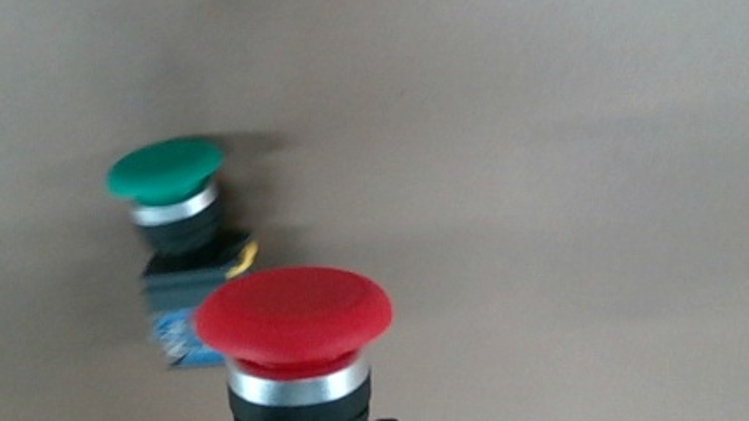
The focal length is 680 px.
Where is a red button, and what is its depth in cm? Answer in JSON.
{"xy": [288, 324], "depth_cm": 13.0}
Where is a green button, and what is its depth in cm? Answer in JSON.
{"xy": [168, 172], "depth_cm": 22.3}
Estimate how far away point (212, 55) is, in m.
0.228
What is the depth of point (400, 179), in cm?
24.5
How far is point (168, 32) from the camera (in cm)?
22.6
